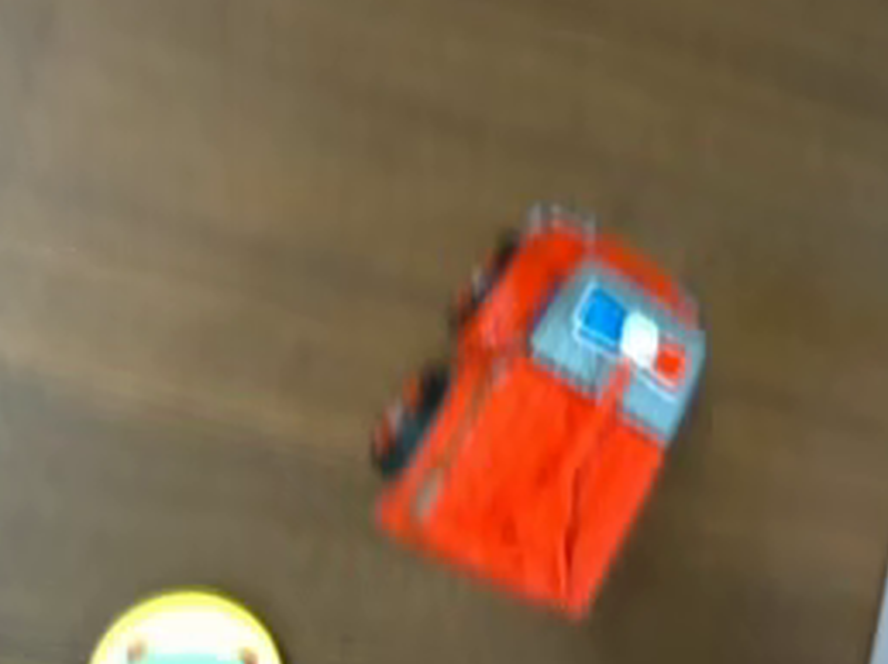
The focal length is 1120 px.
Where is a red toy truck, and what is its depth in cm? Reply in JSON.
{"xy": [518, 442], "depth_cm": 25.6}
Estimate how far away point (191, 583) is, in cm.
30.2
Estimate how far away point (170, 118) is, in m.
0.303
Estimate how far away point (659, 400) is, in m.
0.265
